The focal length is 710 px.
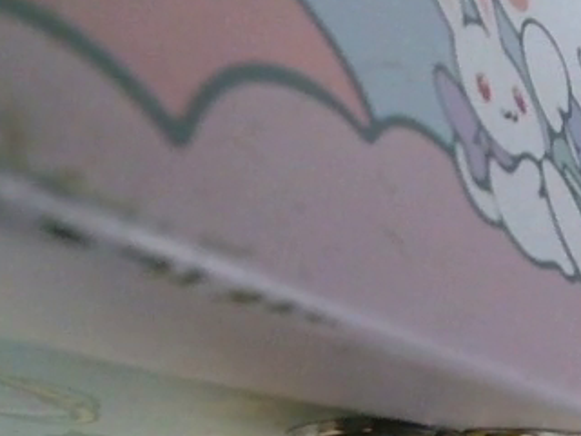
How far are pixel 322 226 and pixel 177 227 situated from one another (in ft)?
0.038

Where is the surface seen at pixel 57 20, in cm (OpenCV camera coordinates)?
(-1.2, -1.0, 3.9)

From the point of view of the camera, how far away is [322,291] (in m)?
0.048

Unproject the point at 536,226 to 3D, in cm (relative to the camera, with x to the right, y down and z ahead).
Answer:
(2.6, 0.1, 7.2)

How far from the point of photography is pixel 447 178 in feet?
0.203

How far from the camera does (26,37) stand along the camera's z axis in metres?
0.038

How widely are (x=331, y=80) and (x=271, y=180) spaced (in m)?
0.011

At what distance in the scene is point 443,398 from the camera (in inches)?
2.58

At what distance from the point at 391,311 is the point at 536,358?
0.069 feet

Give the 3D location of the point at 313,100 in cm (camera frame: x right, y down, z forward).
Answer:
(0.2, -0.8, 5.2)

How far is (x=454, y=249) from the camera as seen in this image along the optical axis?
60 mm

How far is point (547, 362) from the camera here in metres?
0.065

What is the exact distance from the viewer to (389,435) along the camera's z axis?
0.074m

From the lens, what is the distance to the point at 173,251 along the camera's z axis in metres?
0.042

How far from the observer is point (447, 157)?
2.48 inches
